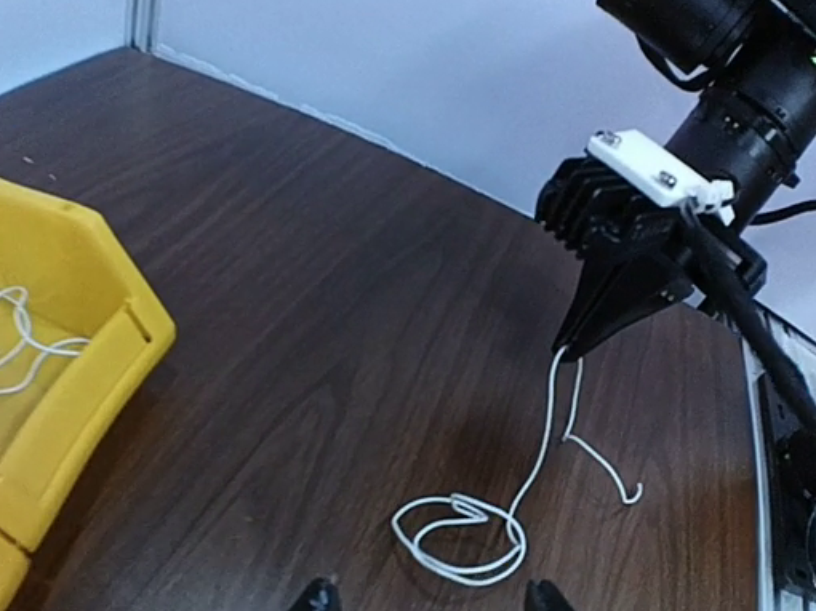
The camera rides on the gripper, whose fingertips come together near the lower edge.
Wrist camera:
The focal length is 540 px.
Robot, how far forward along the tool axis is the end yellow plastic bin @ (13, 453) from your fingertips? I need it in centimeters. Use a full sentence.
The forward offset of the end yellow plastic bin @ (13, 453) from the gripper's fingertips along the approach axis is 5.1 centimeters.
